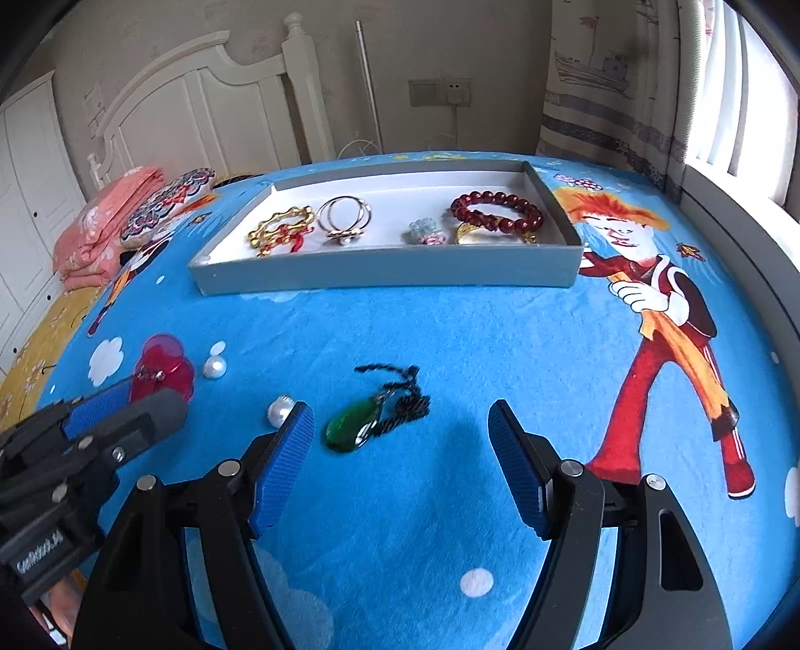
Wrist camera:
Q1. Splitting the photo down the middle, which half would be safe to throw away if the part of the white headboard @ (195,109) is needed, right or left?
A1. Right

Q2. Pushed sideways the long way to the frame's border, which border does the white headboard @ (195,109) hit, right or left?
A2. Right

